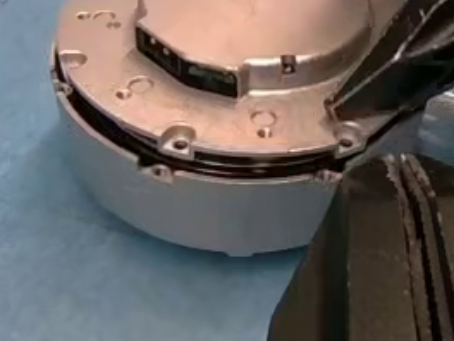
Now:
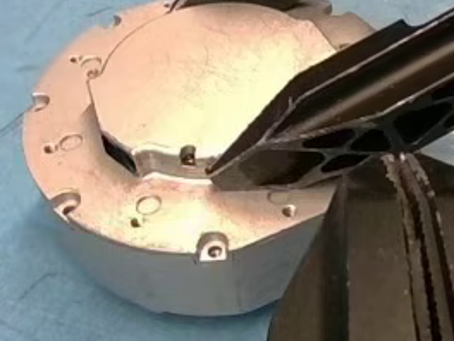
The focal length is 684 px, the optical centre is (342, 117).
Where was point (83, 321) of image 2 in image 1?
[17, 171]
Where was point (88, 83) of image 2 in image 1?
moved
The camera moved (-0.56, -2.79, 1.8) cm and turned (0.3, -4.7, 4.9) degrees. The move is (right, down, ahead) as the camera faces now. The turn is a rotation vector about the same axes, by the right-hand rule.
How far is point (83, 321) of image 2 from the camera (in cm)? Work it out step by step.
In image 1: (17, 171)
Lens distortion: small
Without the rotation = (17, 171) rotated by (-0.3, 4.7, -4.9) degrees = (89, 197)
Shift in y = 197 - 321 = -124 px
Pixels from centre = 197 - 117 = 80 px
Depth = (focal length × move down - pixels from centre × move ahead) / shift = (684 × (-2.79) - 80 × 1.8) / (-124) = (-1908.36 - 144) / (-124) = -2052.36 / (-124) = 16.6 cm
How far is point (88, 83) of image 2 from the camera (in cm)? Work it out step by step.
In image 1: it moved, so can't triangulate
Depth by eye ≈ 17.3 cm
